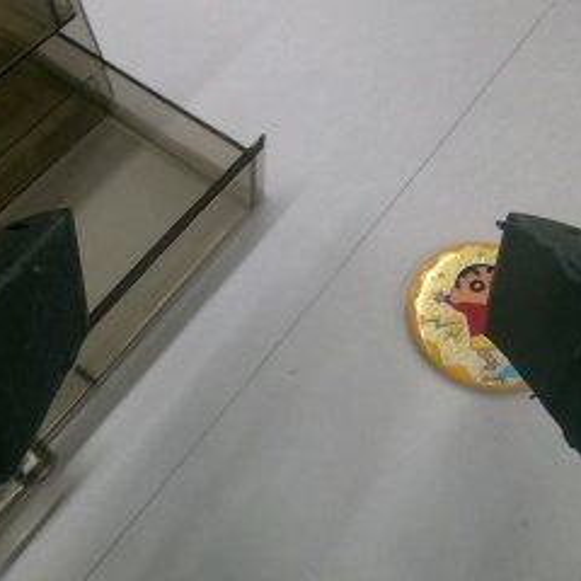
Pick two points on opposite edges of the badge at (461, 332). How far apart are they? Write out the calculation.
Physical span ≈ 4.0 cm
Opposite edges: (446, 248), (472, 386)
Span in the image = √((472 − 446)² + (386 − 248)²) = 140 px
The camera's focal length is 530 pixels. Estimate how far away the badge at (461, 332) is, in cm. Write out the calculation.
Depth = focal length × physical span ÷ span in the image = 530 × 4.0 ÷ 140 = 15.1 cm
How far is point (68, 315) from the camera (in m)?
0.088
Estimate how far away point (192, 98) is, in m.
0.189
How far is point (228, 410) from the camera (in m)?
0.141
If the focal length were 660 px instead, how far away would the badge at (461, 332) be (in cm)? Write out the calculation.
Depth = focal length × physical span ÷ span in the image = 660 × 4.0 ÷ 140 = 18.9 cm
